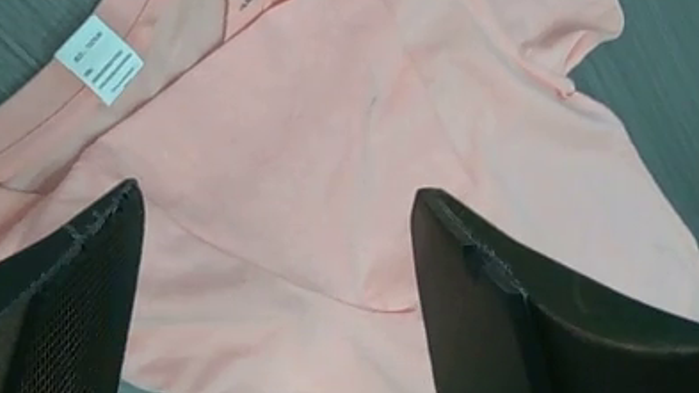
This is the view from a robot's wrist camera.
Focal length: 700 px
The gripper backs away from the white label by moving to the right.
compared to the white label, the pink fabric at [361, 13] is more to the right in this shot.
